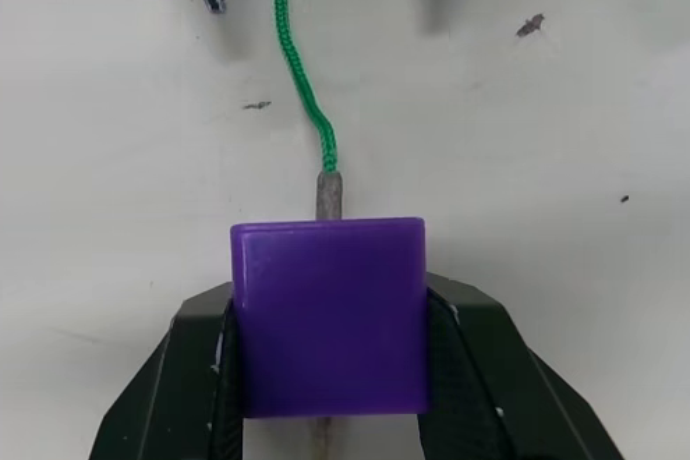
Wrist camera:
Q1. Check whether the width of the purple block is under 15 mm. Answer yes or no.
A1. No.

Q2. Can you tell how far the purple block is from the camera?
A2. 79 mm.

